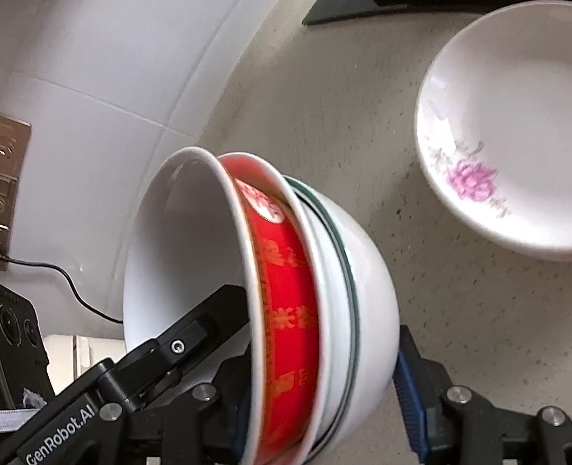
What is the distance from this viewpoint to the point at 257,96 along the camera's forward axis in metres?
0.41

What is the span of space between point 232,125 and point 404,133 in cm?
30.8

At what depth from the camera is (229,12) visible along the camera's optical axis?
39.3cm

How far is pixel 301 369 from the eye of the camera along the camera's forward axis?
0.249ft

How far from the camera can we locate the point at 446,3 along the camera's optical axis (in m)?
0.18

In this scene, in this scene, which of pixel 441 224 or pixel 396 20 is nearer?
pixel 441 224

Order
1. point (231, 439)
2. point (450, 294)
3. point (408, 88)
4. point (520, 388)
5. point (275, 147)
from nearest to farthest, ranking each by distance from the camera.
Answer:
point (231, 439) < point (520, 388) < point (450, 294) < point (408, 88) < point (275, 147)

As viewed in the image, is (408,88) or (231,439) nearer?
(231,439)

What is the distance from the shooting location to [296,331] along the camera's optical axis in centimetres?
7.7

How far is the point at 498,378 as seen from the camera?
0.10m

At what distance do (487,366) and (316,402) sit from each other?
0.09m

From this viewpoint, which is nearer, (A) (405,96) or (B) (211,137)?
(A) (405,96)

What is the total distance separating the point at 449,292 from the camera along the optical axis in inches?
5.43

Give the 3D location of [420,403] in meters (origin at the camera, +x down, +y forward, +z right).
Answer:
(0.045, 0.071, 0.034)

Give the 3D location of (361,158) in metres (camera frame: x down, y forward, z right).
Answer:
(-0.051, 0.214, 0.051)

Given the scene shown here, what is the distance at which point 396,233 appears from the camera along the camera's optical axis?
17.4 cm

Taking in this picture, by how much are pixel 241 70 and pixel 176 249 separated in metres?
0.38

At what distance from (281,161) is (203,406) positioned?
0.821 feet

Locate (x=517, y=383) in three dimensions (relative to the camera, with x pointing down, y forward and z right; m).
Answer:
(0.061, 0.097, 0.093)

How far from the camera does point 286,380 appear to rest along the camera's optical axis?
0.07 metres

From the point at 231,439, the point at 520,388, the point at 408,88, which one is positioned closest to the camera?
the point at 231,439

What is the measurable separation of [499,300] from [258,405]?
0.364ft
